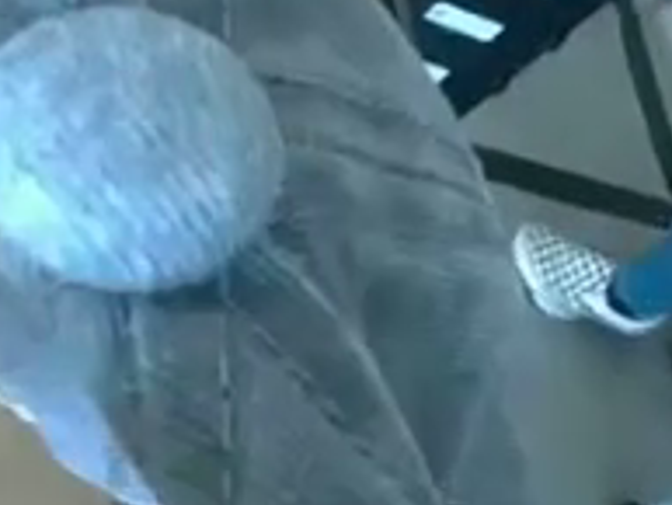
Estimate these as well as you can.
[request] Where in the image do you see the round fabric button, and how far from the camera (in centimetres)?
[reply] (123, 148), 8.5cm
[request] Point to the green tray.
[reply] I'd need a view that shows the green tray, and this one doesn't.
[request] Pixel (304, 95) and pixel (172, 388): distance?
[reply] 3.8cm
[request] What's the depth of pixel (381, 71) in this frame?
[reply] 11.9cm
